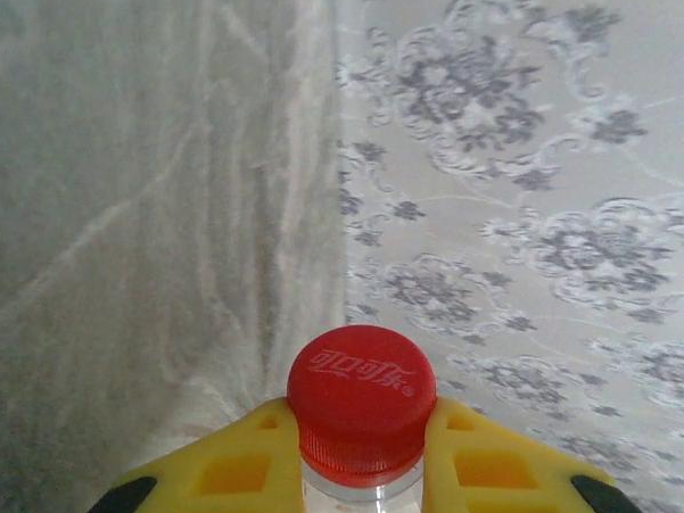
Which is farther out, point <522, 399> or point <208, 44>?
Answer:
point <522, 399>
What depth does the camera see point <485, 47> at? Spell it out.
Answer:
one hundred thirty-seven millimetres
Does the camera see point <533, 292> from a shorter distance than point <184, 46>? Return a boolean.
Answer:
false
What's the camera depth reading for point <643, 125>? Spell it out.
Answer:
one hundred thirty-four millimetres
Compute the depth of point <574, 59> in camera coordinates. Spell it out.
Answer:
one hundred twenty-nine millimetres
